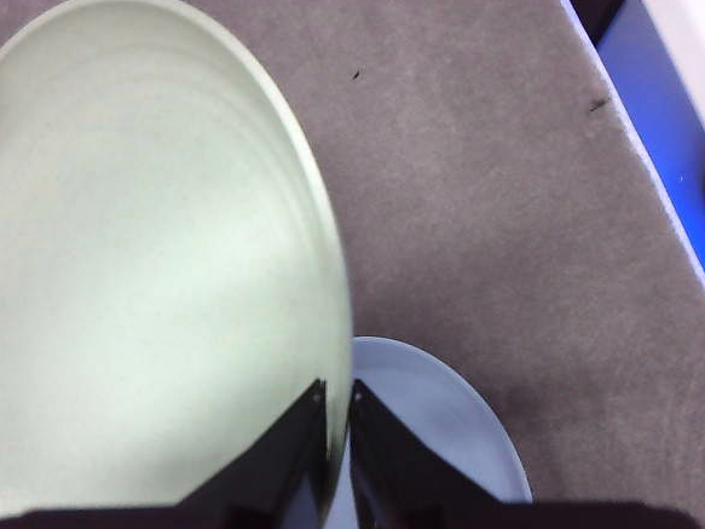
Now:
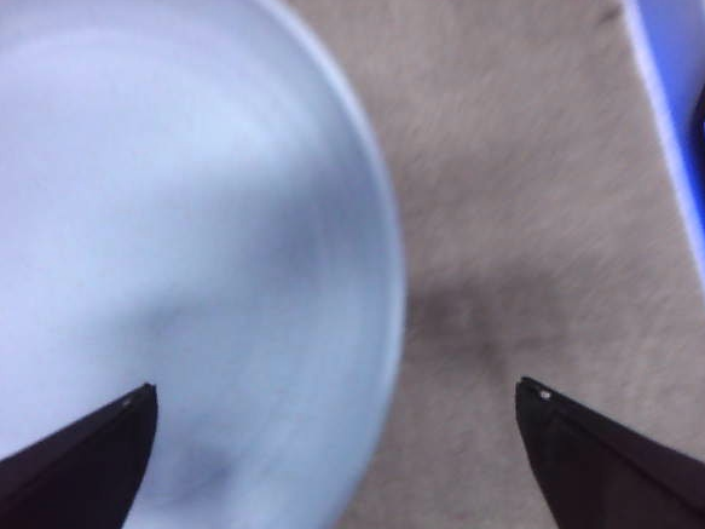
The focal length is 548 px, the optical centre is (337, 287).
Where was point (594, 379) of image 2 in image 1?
[640, 451]
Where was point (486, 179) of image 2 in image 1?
[505, 263]
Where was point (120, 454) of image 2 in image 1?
on the gripper
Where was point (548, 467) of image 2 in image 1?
on the gripper
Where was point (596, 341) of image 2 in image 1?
[636, 412]
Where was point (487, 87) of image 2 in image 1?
[494, 181]
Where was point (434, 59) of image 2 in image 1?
[443, 162]
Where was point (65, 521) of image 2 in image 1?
on the gripper
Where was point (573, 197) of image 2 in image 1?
[590, 273]
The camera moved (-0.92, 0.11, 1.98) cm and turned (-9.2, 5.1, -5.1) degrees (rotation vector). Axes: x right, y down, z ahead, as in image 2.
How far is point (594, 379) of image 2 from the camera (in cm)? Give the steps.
Match in image 1: (640, 451)
Lens distortion: small
Corrected for the turn = (640, 451) rotated by (9.2, -5.1, 5.1) degrees = (559, 376)
Shift in x = 559 - 594 = -35 px
Pixels from centre = 559 - 337 = 222 px
Depth = (focal length · move right - pixels from centre · move ahead) / shift = (548 · (-0.92) - 222 · 1.98) / (-35) = (-504.16 - 439.56) / (-35) = -943.72 / (-35) = 27.0 cm
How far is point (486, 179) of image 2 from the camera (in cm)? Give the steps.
Match in image 1: (505, 263)
Lens distortion: small
Corrected for the turn = (505, 263) rotated by (9.2, -5.1, 5.1) degrees = (461, 188)
Shift in x = 461 - 486 = -25 px
Pixels from centre = 461 - 337 = 124 px
Depth = (focal length · move right - pixels from centre · move ahead) / shift = (548 · (-0.92) - 124 · 1.98) / (-25) = (-504.16 - 245.52) / (-25) = -749.68 / (-25) = 30.0 cm
